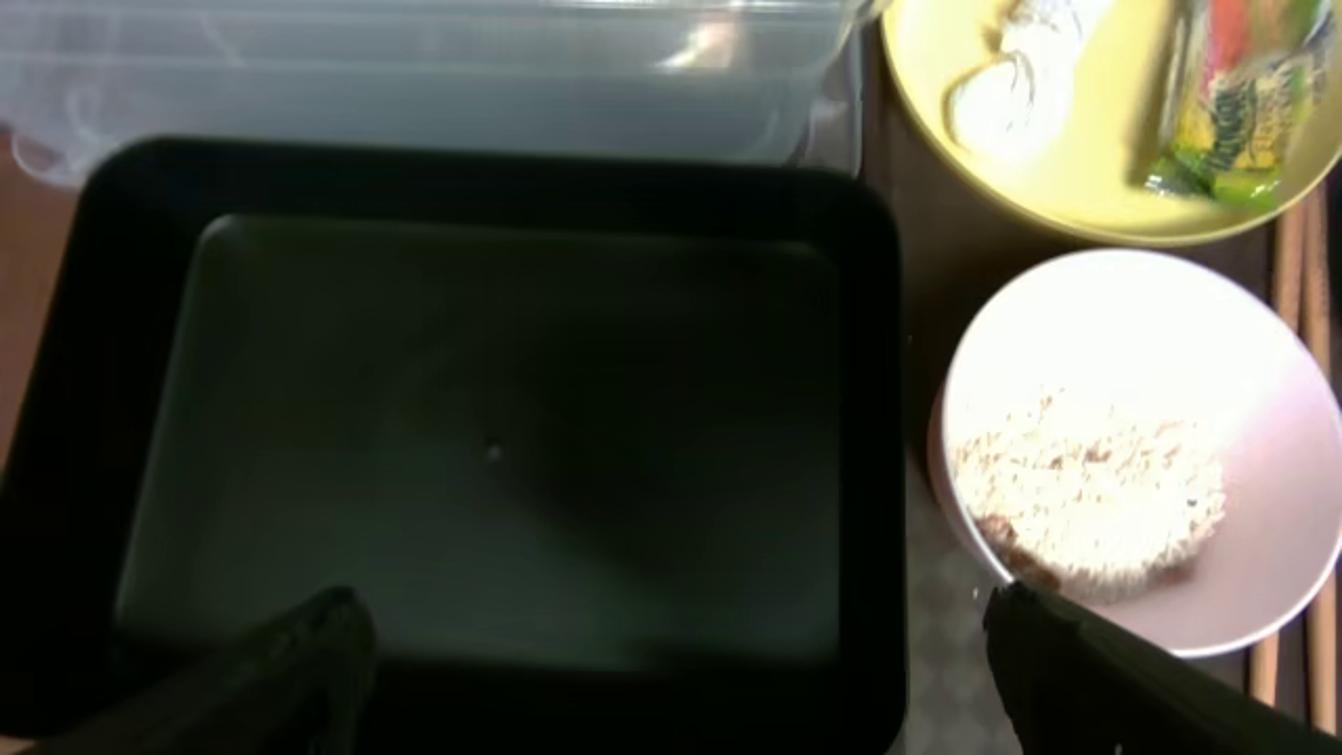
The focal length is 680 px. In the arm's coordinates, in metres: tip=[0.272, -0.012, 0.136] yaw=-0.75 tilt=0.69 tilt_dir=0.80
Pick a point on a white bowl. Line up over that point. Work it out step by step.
White bowl: pixel (1238, 609)
Going straight down, the gripper lands at: (664, 573)
Offset right in the image ≈ 0.170 m
Offset up in the image ≈ -0.007 m
Image right, in the arm's axes = (cos(yaw), sin(yaw)) = (cos(-0.75), sin(-0.75)) = (0.732, -0.682)
Image up, in the arm's axes = (-sin(yaw), cos(yaw)) = (0.682, 0.732)
Move = offset right × image right + offset up × image up = 0.170 × (0.732, -0.682) + (-0.007) × (0.682, 0.732) = (0.120, -0.121) m
Target = tip + move = (0.272, -0.012) + (0.120, -0.121) = (0.392, -0.133) m
Distance to move = √(0.120² + (-0.121)²) = 0.170 m
Already lined up (within 0.02 m)? 0.170 ≥ 0.02, so no
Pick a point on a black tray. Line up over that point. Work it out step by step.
Black tray: pixel (485, 420)
Going straight down, the gripper lands at: (664, 573)
Offset right in the image ≈ -0.065 m
Offset up in the image ≈ 0.052 m
Image right, in the arm's axes = (cos(yaw), sin(yaw)) = (cos(-0.75), sin(-0.75)) = (0.732, -0.682)
Image up, in the arm's axes = (-sin(yaw), cos(yaw)) = (0.682, 0.732)
Move = offset right × image right + offset up × image up = -0.065 × (0.732, -0.682) + 0.052 × (0.682, 0.732) = (-0.012, 0.082) m
Target = tip + move = (0.272, -0.012) + (-0.012, 0.082) = (0.260, 0.070) m
Distance to move = √((-0.012)² + 0.082²) = 0.083 m
Already lined up (within 0.02 m)? 0.083 ≥ 0.02, so no
